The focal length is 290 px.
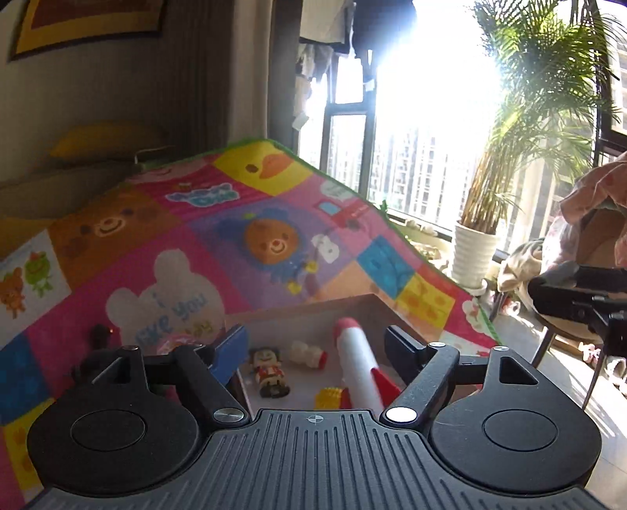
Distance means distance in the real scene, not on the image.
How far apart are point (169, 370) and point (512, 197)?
1.775m

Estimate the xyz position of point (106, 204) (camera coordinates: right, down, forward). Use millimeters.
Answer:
(-336, -88, 382)

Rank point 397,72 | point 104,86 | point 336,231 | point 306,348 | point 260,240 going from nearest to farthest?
point 306,348
point 260,240
point 336,231
point 104,86
point 397,72

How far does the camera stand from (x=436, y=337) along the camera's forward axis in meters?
0.421

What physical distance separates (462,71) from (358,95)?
121.1 cm

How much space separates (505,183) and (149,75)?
1.825 meters

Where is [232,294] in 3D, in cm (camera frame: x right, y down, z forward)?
(-10.9, 4.7, 37.8)

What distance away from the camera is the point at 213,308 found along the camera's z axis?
1.184 feet

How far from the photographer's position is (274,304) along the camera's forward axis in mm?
402

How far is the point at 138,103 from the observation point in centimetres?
88.4

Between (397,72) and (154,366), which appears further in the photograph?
(397,72)

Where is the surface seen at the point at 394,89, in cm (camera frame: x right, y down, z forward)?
(71.2, -149.4, 221.0)

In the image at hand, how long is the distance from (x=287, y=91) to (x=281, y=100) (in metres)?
0.042

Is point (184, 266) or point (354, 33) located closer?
point (184, 266)

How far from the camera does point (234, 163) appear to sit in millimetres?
618

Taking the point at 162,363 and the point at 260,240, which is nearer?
the point at 162,363

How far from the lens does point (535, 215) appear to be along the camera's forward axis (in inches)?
53.69

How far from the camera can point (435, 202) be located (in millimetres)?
2222

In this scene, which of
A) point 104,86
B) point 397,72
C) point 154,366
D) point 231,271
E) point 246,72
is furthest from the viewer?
point 397,72

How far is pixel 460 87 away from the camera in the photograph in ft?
5.467

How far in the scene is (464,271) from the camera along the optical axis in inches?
61.44

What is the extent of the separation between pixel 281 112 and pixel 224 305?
0.817 m

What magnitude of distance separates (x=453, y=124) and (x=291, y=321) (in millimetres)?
2143
